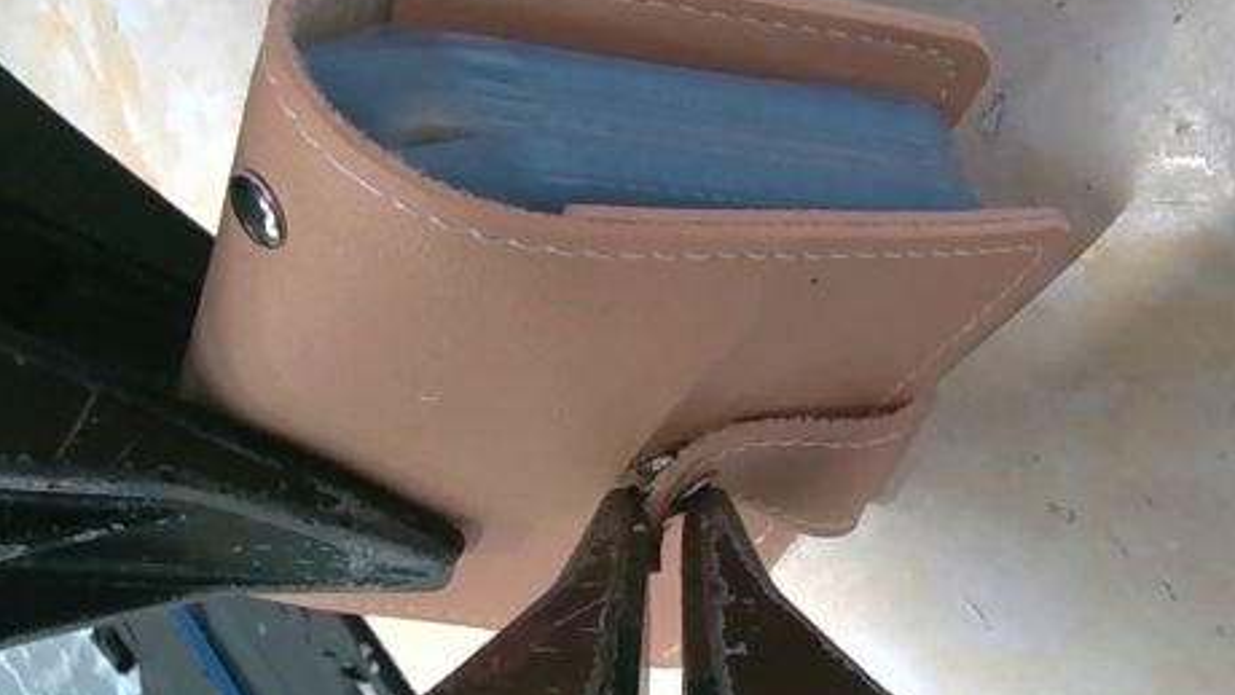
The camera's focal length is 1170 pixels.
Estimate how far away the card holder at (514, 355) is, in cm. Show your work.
Real size ≈ 7.3 cm
Edges: (218, 242), (954, 363)
Apparent size = √((954 - 218)² + (363 - 242)²) = 746 px
Depth = focal length × real size / apparent size = 1170 × 7.3 / 746 = 11.4 cm
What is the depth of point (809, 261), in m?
0.10
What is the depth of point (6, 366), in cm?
10.2
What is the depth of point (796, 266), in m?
0.10
